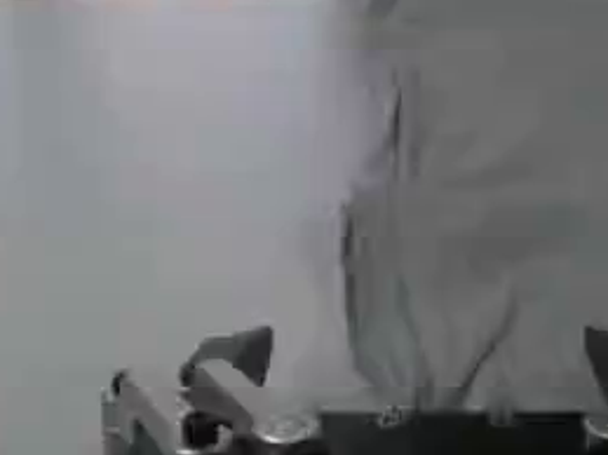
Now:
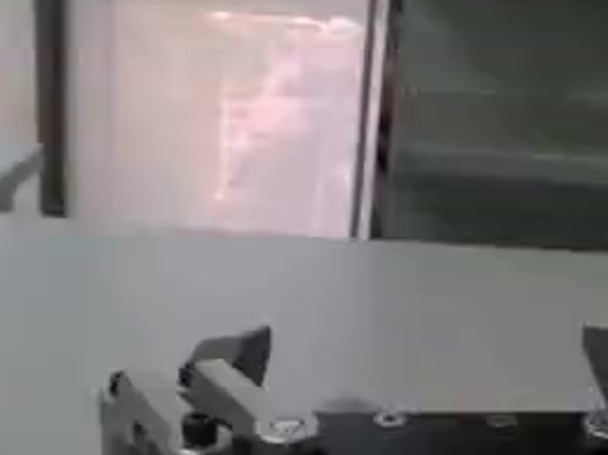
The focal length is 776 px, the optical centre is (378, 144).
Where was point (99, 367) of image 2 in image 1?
[66, 87]
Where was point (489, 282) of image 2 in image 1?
[425, 14]
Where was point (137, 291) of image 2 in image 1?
[97, 39]
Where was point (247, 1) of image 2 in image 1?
out of view
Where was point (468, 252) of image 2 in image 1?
out of view
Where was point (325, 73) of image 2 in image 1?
out of view
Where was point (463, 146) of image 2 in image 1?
out of view
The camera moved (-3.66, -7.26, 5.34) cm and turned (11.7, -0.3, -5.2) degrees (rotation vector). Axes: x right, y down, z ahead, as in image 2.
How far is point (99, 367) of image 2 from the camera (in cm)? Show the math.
Same point in image 1: (66, 87)
Lens distortion: small
With the camera's turn undone = (66, 87) rotated by (-11.7, 0.3, 5.2) degrees = (69, 218)
Shift in y = 218 - 367 = -149 px
Pixels from centre = 218 - 144 = 74 px
Depth = (focal length * move down - pixels from centre * move ahead) / shift = (776 * (-7.26) - 74 * 5.34) / (-149) = (-5633.76 - 395.16) / (-149) = -6028.92 / (-149) = 40.5 cm
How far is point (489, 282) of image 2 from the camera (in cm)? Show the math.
Same point in image 1: (425, 14)
Lens distortion: small
With the camera's turn undone = (425, 14) rotated by (-11.7, 0.3, 5.2) degrees = (433, 178)
Shift in y = 178 - 282 = -104 px
Pixels from centre = 178 - 144 = 34 px
Depth = (focal length * move down - pixels from centre * move ahead) / shift = (776 * (-7.26) - 34 * 5.34) / (-104) = (-5633.76 - 181.56) / (-104) = -5815.32 / (-104) = 55.9 cm
